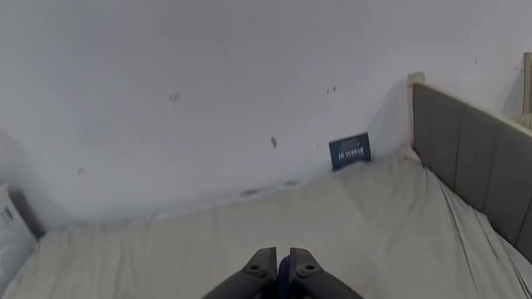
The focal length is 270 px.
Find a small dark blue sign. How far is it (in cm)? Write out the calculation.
Pixel: (345, 151)
Edges: (331, 156), (370, 146)
Size in pixels = √((370 - 331)² + (156 - 146)²) = 40 px
True size ≈ 17.6 cm
Distance = focal length · true size / size in pixels = 270 · 17.6 / 40 = 118.8 cm
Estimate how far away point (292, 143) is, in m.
1.087
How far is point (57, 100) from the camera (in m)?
0.915
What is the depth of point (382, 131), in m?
1.103
